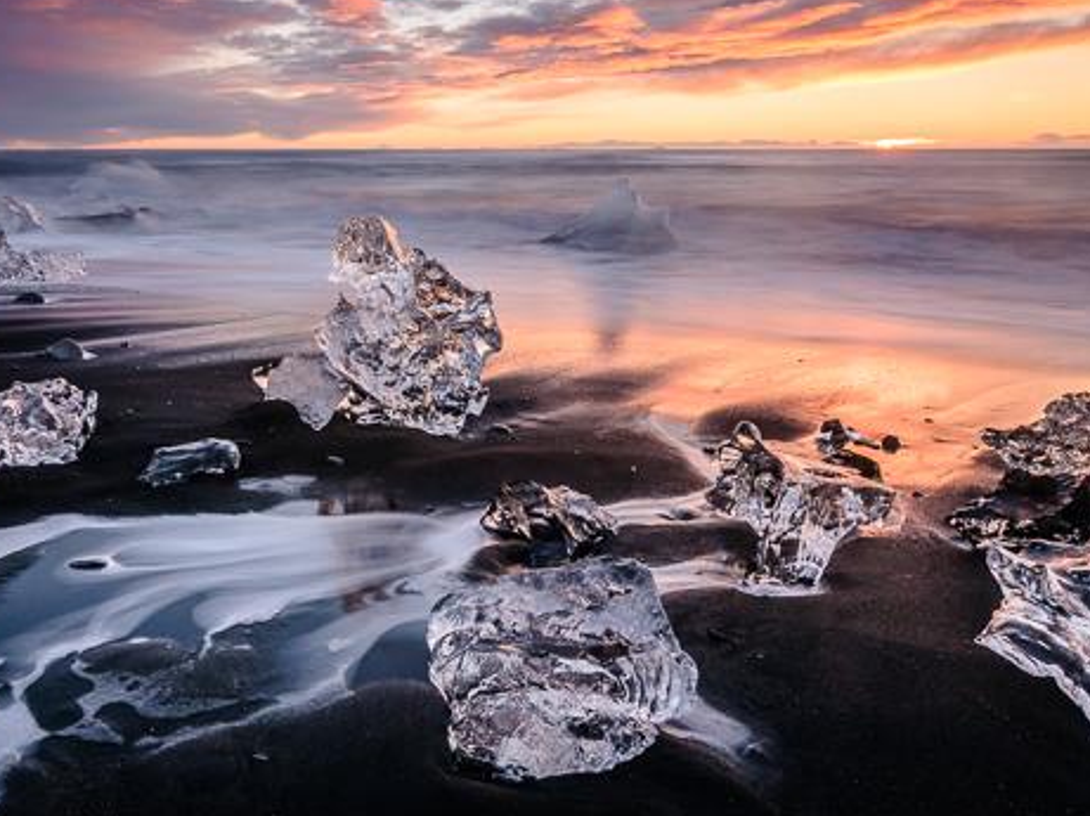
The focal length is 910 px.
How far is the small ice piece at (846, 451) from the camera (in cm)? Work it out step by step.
Endpoints: (817, 433), (882, 474)
True size ≈ 35.5 cm
Size in the image = sqrt((882 - 817)^2 + (474 - 433)^2) = 77 px
Depth = focal length * true size / size in the image = 910 * 35.5 / 77 = 419.5 cm
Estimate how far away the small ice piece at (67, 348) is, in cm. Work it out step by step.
Endpoints: (43, 351), (95, 353)
True size ≈ 33.7 cm
Size in the image = sqrt((95 - 43)^2 + (353 - 351)^2) = 52 px
Depth = focal length * true size / size in the image = 910 * 33.7 / 52 = 589.8 cm
